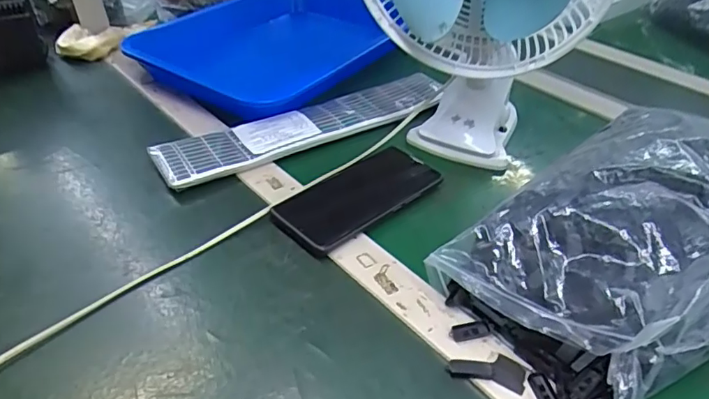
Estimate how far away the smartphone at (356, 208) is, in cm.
50.8
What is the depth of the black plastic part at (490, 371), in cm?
36.4
